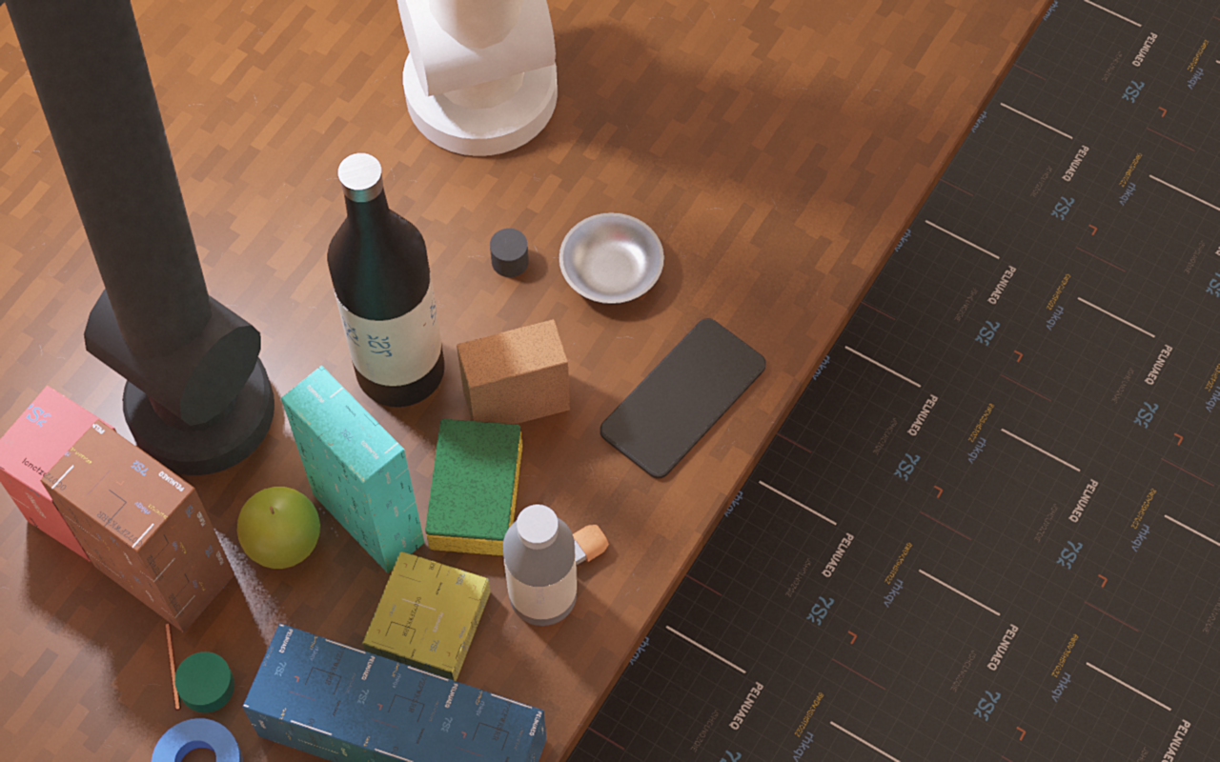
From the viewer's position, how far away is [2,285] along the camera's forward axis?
166.5 centimetres

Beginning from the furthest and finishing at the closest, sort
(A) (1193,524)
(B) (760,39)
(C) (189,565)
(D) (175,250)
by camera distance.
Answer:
(A) (1193,524)
(B) (760,39)
(C) (189,565)
(D) (175,250)

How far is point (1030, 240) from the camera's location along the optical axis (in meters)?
2.42

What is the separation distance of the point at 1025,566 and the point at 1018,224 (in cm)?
46.4

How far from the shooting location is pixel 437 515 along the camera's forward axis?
1526 millimetres

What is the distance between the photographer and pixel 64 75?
116.1cm

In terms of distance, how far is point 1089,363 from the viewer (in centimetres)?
233.6

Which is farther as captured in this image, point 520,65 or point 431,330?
point 520,65

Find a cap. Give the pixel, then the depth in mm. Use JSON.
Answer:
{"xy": [509, 252], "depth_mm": 1647}

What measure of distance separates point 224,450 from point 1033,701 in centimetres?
102.4

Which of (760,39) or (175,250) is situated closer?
(175,250)

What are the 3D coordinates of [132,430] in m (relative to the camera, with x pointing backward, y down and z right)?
(-1.565, 0.040, -0.389)

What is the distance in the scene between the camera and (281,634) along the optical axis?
56.73 inches

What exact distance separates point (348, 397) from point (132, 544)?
0.19 metres

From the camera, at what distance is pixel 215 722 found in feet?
4.82

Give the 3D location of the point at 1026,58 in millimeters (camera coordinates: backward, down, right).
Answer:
(-2543, -427, 552)

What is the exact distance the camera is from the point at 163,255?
134.4cm

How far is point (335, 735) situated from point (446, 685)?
0.292 ft
